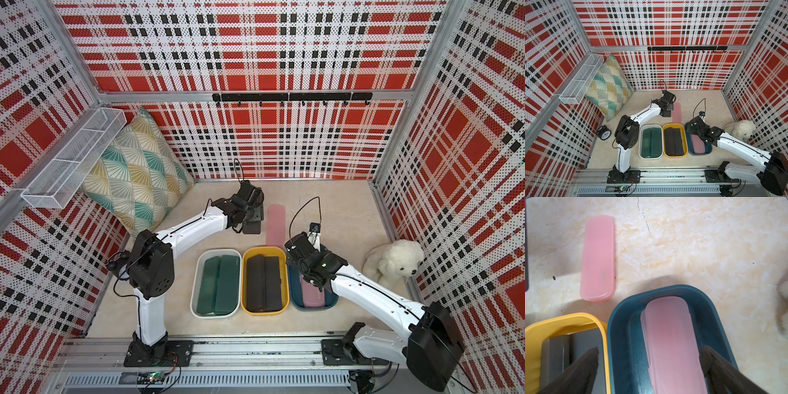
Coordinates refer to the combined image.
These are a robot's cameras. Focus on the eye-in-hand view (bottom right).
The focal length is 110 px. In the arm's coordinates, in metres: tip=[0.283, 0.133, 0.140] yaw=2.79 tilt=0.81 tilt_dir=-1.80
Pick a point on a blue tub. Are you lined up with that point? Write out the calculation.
Blue tub: pixel (621, 326)
Spot straight below the gripper: (658, 347)
Gap right in the picture ≈ -0.068 m
Gap up in the picture ≈ 0.031 m
Picture right, in the arm's axes = (cos(yaw), sin(yaw)) = (cos(2.79), sin(2.79)) = (-0.939, 0.344)
Picture up, in the arm's axes = (-sin(yaw), cos(yaw)) = (-0.344, -0.939)
Move = gap right × picture right + gap up × picture up = -0.068 × (-0.939, 0.344) + 0.031 × (-0.344, -0.939) = (0.053, -0.053) m
Goal = tip + move = (0.283, 0.133) + (0.053, -0.053) = (0.336, 0.080) m
Length of the move = √(0.053² + (-0.053)²) = 0.075 m
Lined up (within 0.02 m)? 0.075 ≥ 0.02, so no
